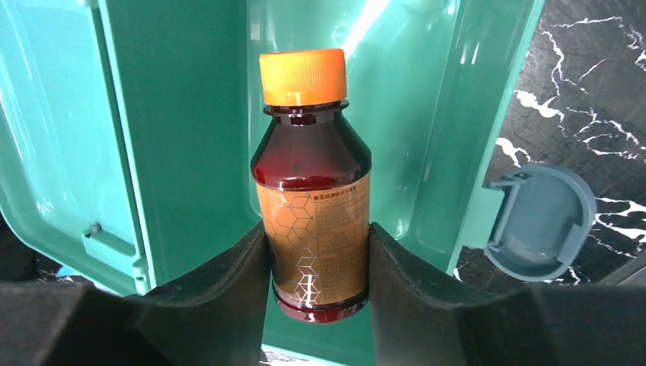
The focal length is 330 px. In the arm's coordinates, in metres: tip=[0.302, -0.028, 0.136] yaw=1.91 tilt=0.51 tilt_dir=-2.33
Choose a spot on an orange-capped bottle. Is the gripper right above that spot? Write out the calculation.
Orange-capped bottle: at (312, 158)
Spot straight below the gripper: (319, 228)
Gap right in the picture ≈ 0.006 m (measured parallel to the ground, though from here the point appears left of the landing spot)
Gap up in the picture ≈ 0.044 m
Picture right, in the arm's axes = (cos(yaw), sin(yaw)) = (cos(1.91), sin(1.91)) = (-0.333, 0.943)
Picture up, in the arm's axes = (-sin(yaw), cos(yaw)) = (-0.943, -0.333)
Move = gap right * picture right + gap up * picture up = 0.006 * (-0.333, 0.943) + 0.044 * (-0.943, -0.333) = (-0.043, -0.009) m
Target = tip + move = (0.302, -0.028) + (-0.043, -0.009) = (0.259, -0.037) m
Distance to move = sqrt((-0.043)^2 + (-0.009)^2) = 0.044 m
Lined up (within 0.02 m)? 0.044 >= 0.02, so no
